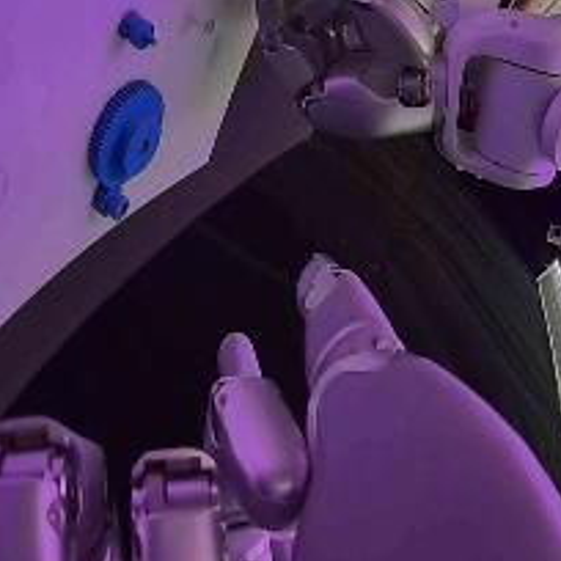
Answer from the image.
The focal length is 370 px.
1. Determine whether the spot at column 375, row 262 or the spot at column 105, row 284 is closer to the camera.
The spot at column 105, row 284
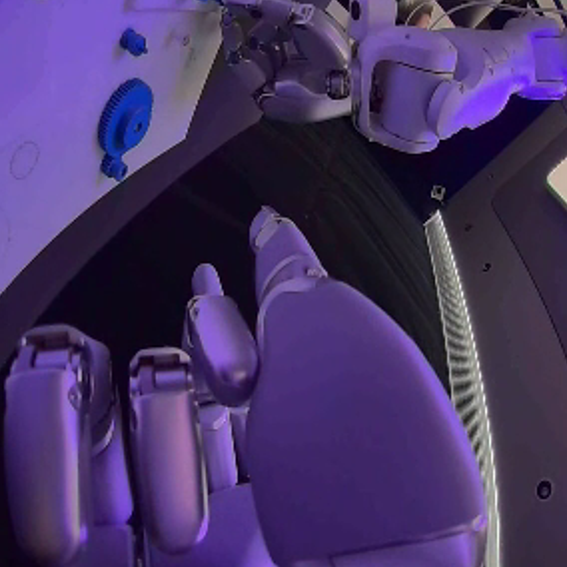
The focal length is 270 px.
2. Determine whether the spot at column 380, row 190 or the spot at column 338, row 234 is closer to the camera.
The spot at column 338, row 234
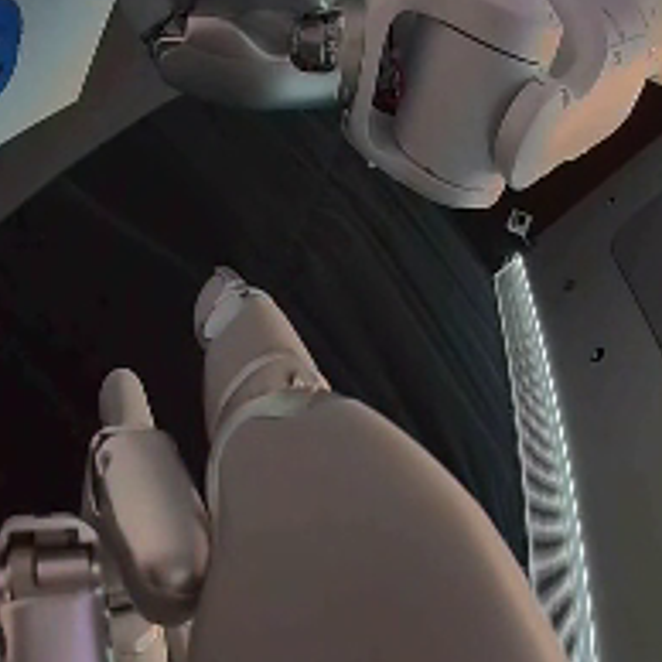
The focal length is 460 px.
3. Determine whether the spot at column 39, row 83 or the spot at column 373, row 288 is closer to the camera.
The spot at column 39, row 83
